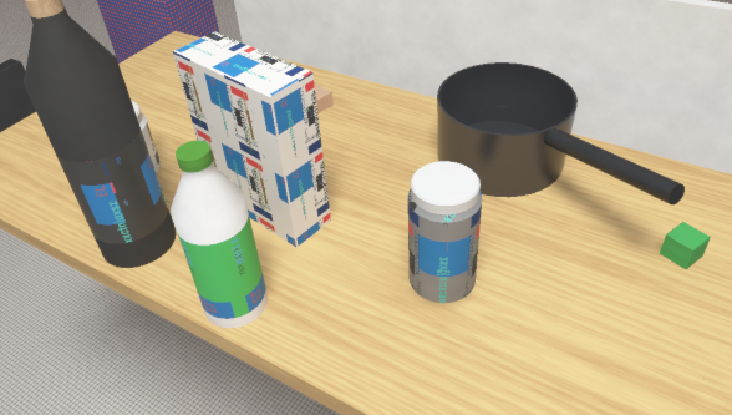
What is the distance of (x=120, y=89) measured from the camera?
24.01 inches

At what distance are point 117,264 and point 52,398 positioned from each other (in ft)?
3.534

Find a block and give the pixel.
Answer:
(685, 244)

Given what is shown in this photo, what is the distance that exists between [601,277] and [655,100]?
429 millimetres

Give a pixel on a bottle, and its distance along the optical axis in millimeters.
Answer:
[217, 239], 570 millimeters

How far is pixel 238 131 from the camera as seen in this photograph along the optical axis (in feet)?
2.216

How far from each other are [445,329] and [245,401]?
1.045 meters

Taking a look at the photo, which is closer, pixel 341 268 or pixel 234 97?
pixel 234 97

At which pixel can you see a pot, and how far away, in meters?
(524, 111), 0.871 meters

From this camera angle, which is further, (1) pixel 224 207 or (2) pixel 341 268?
(2) pixel 341 268

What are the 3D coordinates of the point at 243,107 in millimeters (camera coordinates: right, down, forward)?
(-126, -103, 641)

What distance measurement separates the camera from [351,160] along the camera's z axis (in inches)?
33.59

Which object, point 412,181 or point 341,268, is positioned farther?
point 341,268

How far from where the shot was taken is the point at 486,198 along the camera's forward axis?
0.779 meters

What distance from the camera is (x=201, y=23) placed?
86.75 inches

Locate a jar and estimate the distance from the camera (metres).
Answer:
(443, 231), 0.585 metres

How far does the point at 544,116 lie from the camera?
2.794 ft

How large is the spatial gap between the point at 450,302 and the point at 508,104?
0.347 metres

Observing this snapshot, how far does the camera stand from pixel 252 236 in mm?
610

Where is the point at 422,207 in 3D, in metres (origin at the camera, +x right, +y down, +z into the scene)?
(0.052, 0.000, 0.582)

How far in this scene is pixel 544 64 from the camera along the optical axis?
103.2 cm
